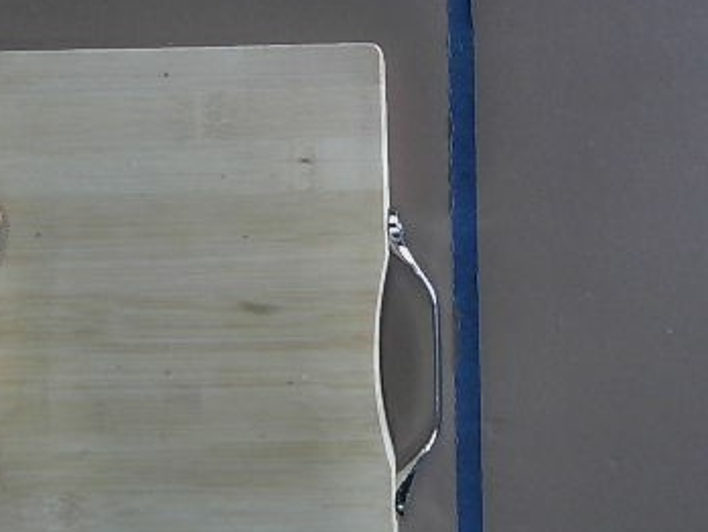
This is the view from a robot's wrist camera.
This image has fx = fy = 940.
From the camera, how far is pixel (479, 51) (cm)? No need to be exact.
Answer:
36cm
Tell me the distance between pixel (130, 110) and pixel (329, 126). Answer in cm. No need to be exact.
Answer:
8cm
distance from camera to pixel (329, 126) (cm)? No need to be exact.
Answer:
36cm
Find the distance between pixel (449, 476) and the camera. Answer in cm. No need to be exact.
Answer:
38cm
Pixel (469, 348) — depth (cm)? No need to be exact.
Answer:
38cm
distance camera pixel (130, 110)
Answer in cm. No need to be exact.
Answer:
37cm
